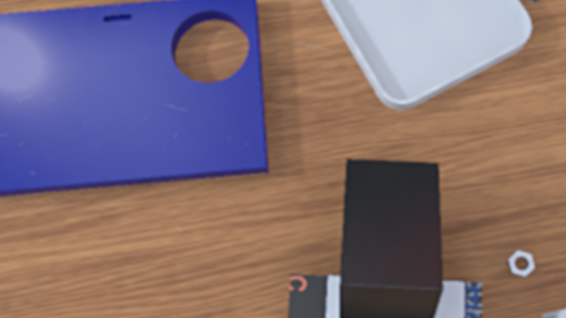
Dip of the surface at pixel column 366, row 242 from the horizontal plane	20 deg
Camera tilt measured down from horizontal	74 deg
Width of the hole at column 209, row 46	0.046 m
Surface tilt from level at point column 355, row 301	70 deg
